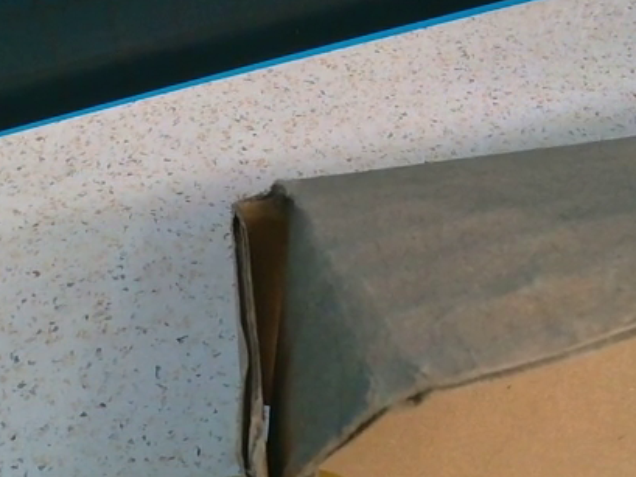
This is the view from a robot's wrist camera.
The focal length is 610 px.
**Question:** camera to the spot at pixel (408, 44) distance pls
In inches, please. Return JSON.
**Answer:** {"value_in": 16.4}

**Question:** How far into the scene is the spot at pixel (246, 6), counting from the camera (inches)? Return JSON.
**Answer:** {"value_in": 15.0}

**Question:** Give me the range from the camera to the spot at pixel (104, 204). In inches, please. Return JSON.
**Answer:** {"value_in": 12.2}

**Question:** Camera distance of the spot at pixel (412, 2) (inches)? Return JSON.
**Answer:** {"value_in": 17.4}

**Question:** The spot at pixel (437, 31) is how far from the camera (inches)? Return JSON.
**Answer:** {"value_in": 16.8}

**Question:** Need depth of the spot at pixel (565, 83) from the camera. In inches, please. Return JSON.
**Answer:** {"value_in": 15.8}

